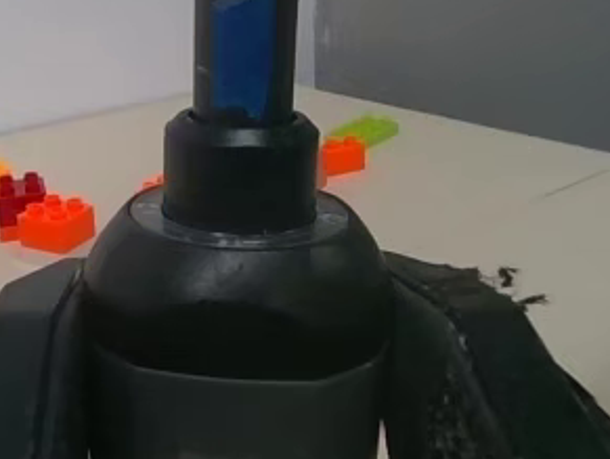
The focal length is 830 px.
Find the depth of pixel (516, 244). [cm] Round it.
48 centimetres
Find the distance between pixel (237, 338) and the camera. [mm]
79 millimetres
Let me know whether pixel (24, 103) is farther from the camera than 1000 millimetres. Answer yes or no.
no
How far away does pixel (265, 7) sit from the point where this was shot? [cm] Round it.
8 centimetres
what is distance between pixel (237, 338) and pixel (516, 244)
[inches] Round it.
16 inches
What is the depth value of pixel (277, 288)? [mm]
80 millimetres
